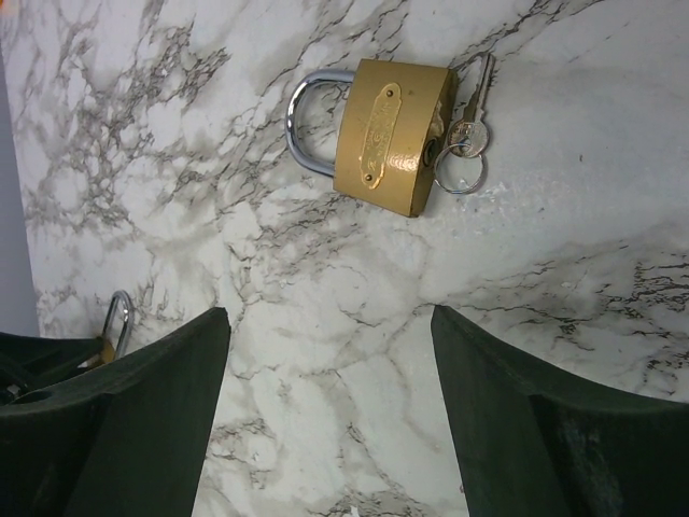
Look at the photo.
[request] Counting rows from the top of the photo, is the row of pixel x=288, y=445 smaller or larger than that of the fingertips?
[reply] larger
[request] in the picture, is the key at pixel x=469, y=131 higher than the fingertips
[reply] yep
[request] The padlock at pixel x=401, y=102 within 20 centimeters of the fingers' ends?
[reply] yep
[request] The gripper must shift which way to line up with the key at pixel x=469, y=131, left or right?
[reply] right
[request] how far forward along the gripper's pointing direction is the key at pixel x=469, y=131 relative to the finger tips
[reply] approx. 8 centimeters
